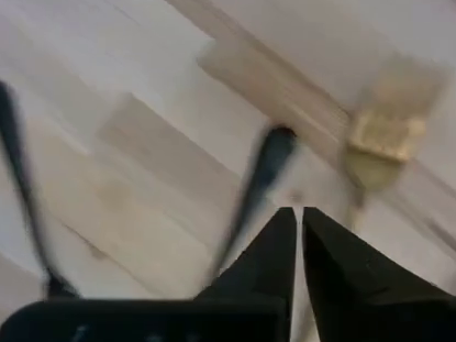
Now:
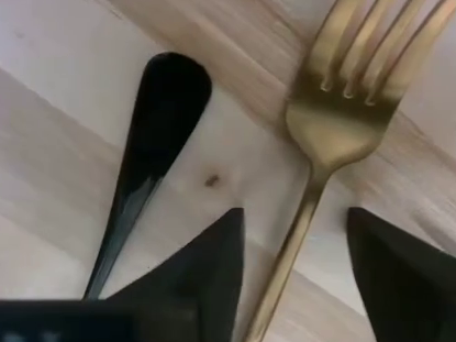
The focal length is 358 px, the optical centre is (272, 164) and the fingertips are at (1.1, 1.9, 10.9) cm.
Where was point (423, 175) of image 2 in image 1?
[431, 195]
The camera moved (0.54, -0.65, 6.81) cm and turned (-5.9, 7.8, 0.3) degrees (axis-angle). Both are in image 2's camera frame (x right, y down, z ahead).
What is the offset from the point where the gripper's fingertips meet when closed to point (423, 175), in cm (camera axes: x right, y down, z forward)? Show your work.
In image 1: (431, 195)
Lens distortion: small
With the camera's turn undone = (431, 195) rotated by (5.9, -7.8, -0.3) degrees = (375, 157)
Shift in x = 375 - 423 = -48 px
Pixels from centre = 375 - 272 = 103 px
Depth = (focal length * move right - pixels from centre * move ahead) / shift = (358 * 0.54 - 103 * 6.81) / (-48) = (193.32 - 701.43) / (-48) = -508.11 / (-48) = 10.6 cm
Right of the camera = (x - centre x) * depth / focal length = (423 - 272) * 10.6 / 358 = 4.5 cm
Down from the camera = (y - centre y) * depth / focal length = (175 - 164) * 10.6 / 358 = 0.3 cm
Offset = (right, down, depth) - fingertips = (4.5, 0.3, 10.6) - (1.1, 1.9, 10.9) = (3.4, -1.6, -0.3) cm
If I closed now, would that point be between the fingertips? maybe
